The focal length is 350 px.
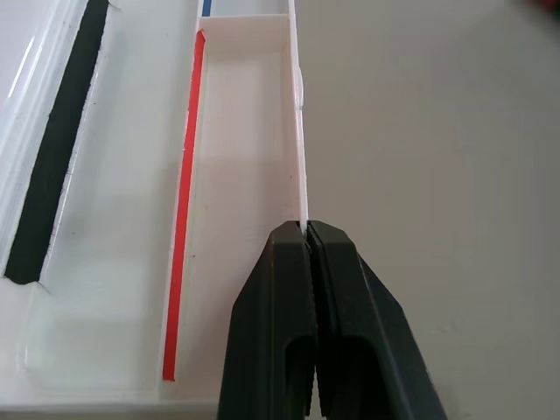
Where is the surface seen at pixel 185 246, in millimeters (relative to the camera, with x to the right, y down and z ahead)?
(-31, 12, 113)

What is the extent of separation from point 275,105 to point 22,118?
91mm

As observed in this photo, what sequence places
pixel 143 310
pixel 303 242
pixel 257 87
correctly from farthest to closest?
pixel 257 87 → pixel 143 310 → pixel 303 242

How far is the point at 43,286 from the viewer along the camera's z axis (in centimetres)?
10.8

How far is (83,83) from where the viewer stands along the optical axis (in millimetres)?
133

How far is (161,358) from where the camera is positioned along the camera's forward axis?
0.097m

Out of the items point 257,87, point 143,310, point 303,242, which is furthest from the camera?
point 257,87

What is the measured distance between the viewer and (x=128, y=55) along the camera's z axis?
14.3 centimetres

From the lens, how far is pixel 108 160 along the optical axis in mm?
125

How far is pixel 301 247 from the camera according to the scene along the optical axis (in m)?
0.073

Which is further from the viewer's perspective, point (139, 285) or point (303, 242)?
point (139, 285)

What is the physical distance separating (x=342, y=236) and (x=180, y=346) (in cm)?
5.6

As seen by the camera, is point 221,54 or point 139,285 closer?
point 139,285

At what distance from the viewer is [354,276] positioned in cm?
6.7

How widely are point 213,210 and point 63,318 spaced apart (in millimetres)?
57

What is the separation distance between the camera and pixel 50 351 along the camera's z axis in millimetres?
102

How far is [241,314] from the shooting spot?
0.062 m

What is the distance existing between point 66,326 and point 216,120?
8.9 centimetres

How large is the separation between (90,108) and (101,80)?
0.046 ft

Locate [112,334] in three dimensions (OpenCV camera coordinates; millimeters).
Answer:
(-50, 37, 103)

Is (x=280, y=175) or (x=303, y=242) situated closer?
(x=303, y=242)

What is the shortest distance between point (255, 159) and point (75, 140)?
0.218 feet

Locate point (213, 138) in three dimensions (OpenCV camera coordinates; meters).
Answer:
(-0.025, -0.028, 0.135)
